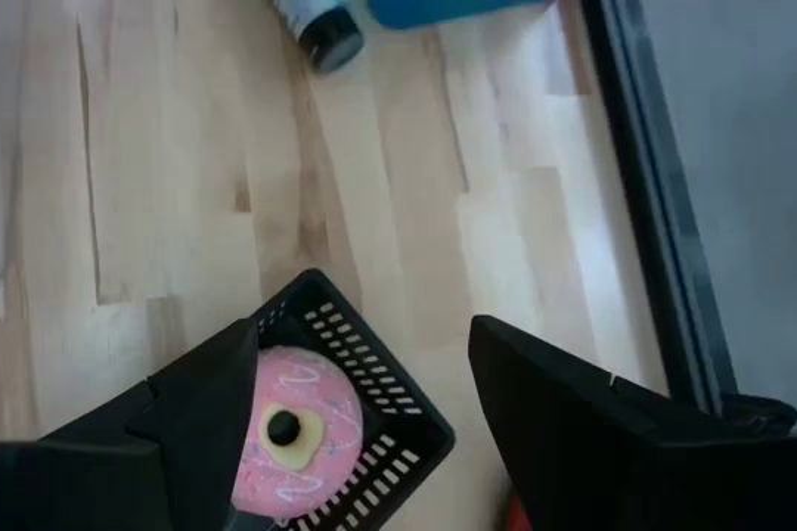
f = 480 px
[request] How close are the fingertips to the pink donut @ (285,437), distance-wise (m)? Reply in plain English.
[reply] approx 0.159 meters
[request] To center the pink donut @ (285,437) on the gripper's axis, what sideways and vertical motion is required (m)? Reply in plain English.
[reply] Shift 0.034 meters left and 0.116 meters down.
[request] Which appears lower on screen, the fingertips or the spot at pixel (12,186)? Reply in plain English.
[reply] In the photo, the fingertips appear lower than the spot at pixel (12,186).
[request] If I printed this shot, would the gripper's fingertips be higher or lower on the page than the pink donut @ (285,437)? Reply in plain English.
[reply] In the shot, the gripper's fingertips appear higher than the pink donut @ (285,437).
